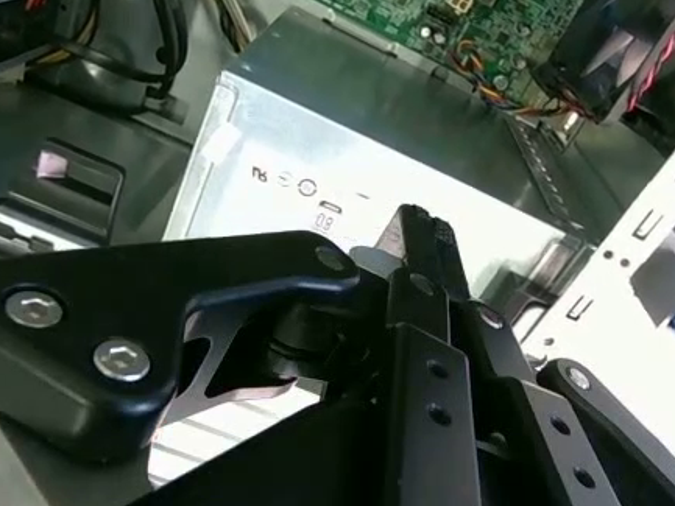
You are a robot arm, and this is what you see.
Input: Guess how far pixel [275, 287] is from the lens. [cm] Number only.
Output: 10.1
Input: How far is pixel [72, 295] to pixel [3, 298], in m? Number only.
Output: 0.008
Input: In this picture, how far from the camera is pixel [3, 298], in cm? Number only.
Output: 7.7
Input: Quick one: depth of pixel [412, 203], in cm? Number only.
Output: 21.8
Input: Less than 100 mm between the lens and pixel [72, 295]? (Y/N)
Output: Y
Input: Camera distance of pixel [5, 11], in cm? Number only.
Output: 28.7
